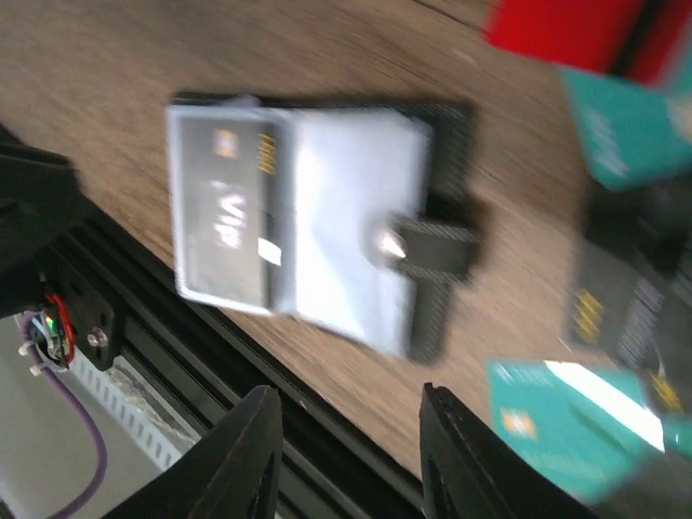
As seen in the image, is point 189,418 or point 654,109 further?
point 189,418

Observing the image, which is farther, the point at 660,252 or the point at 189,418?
the point at 189,418

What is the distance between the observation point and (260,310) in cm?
20.4

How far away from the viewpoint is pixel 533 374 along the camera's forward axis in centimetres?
16.0

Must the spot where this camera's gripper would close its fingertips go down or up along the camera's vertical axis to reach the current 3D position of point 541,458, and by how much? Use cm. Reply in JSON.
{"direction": "down", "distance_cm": 4.5}

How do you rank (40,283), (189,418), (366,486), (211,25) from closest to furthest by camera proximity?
(211,25) < (366,486) < (189,418) < (40,283)

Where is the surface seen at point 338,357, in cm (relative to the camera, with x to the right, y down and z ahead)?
(-0.2, 4.8, 20.8)

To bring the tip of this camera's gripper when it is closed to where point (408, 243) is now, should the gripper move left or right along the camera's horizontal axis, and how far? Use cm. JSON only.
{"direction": "right", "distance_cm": 2.2}

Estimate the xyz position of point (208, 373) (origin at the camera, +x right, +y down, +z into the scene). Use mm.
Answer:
(-85, 71, 263)

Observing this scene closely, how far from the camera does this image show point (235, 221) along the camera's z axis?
0.638 ft

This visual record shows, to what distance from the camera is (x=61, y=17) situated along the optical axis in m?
0.250

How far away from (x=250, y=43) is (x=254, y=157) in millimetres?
53

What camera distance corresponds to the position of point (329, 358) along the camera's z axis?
211mm

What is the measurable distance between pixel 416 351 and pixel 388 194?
0.221 feet

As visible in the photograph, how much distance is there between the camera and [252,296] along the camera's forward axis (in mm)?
202

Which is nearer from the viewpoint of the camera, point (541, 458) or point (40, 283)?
point (541, 458)

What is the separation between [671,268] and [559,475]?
91 mm

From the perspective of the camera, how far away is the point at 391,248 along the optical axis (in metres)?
0.156

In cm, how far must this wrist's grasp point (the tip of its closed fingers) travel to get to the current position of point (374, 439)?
12.8

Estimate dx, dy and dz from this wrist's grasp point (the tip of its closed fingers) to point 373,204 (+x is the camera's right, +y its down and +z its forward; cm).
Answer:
(1.0, -5.5, 6.7)

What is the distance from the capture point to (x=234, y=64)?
19.4cm

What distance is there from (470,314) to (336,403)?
9.1 centimetres

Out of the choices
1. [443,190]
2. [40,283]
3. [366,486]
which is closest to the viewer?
[443,190]

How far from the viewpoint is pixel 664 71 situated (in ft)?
0.384

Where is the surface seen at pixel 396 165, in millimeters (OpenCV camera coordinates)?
(19, -34, 155)

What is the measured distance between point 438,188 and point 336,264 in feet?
0.173

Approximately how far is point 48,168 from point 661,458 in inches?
8.36
